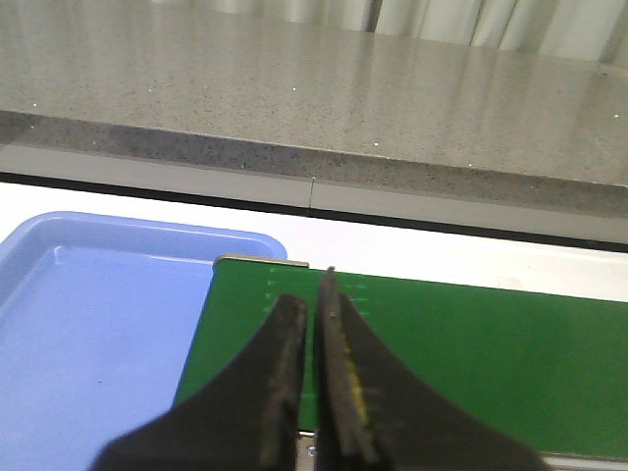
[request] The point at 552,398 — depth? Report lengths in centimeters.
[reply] The distance from the camera to the point at 552,398 comes out to 32.5 cm.
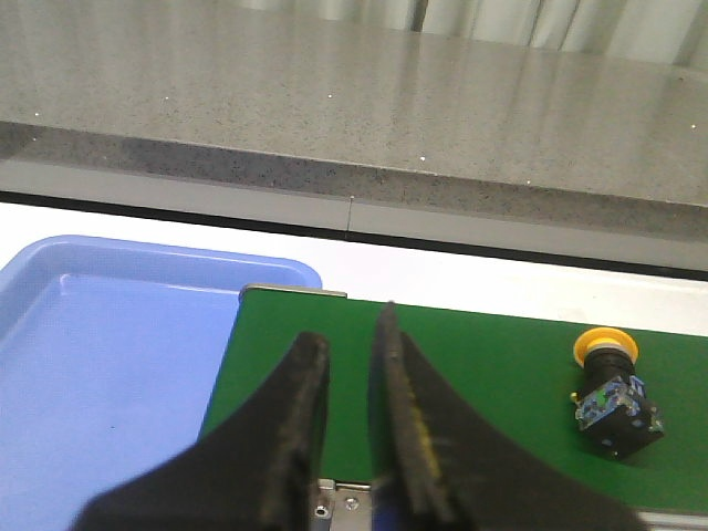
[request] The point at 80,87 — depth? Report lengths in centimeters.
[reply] The distance from the camera to the point at 80,87 comes out to 62.2 cm.
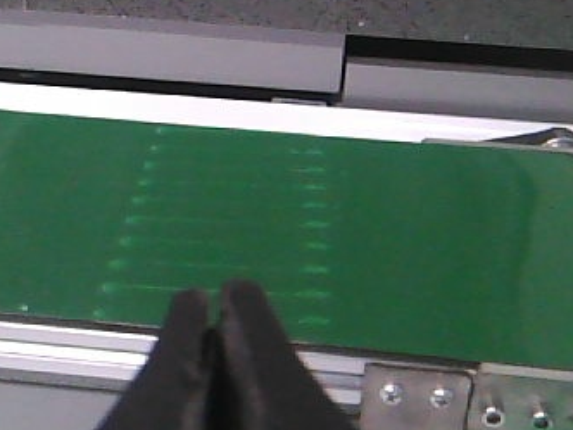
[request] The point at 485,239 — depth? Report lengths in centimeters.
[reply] The distance from the camera to the point at 485,239 comes out to 34.7 cm.
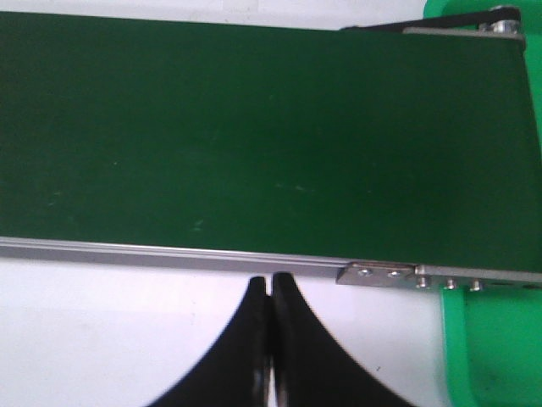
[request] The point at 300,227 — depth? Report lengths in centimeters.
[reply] The distance from the camera to the point at 300,227 comes out to 22.8 cm.
